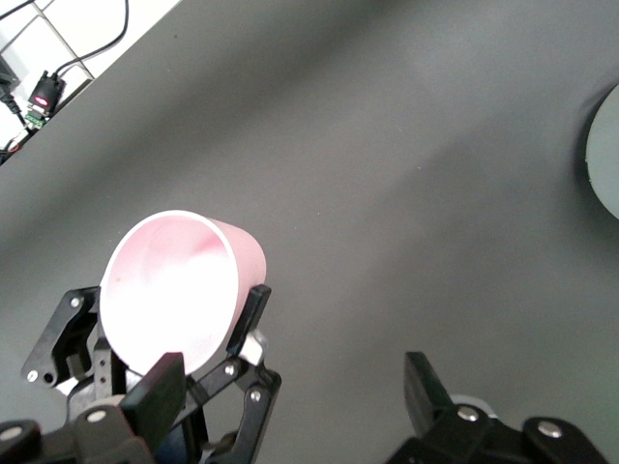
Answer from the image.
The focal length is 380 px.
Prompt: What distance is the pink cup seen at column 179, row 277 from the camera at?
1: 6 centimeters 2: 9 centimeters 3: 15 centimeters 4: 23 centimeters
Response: 4

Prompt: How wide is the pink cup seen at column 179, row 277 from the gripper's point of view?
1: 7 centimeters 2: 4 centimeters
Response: 1

